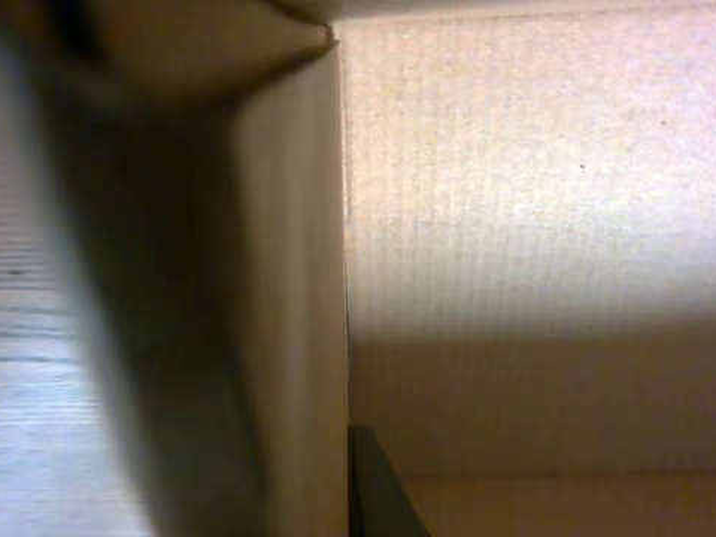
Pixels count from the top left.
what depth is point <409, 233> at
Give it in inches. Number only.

5.2

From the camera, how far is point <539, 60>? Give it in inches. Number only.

4.3

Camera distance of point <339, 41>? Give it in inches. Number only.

4.2

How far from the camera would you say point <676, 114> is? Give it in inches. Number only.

4.5

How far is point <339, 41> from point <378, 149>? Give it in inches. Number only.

1.0

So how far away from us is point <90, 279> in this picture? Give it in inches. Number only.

5.5

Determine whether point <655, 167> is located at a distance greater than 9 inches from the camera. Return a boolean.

false

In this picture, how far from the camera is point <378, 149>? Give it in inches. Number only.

4.7

